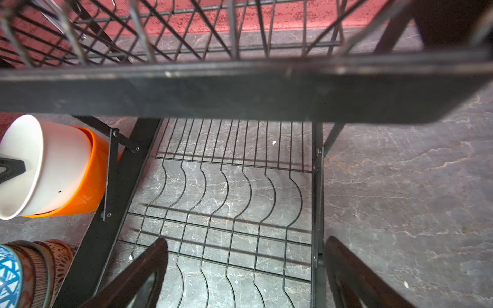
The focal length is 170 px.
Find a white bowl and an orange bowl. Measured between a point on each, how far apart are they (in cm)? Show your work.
White bowl: pixel (54, 148), depth ≈ 19.6 cm
Orange bowl: pixel (84, 201), depth ≈ 23.2 cm
Offset across the image ≈ 6.6 cm
Depth offset = 23.2 - 19.6 = 3.6 cm
Total distance = sqrt(offset across the image^2 + depth offset^2) = sqrt(6.6^2 + 3.6^2) = 7.5 cm
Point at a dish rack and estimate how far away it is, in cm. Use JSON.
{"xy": [144, 66], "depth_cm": 4.3}
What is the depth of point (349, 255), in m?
0.080
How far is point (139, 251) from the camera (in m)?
0.255
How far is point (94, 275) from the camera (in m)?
0.232
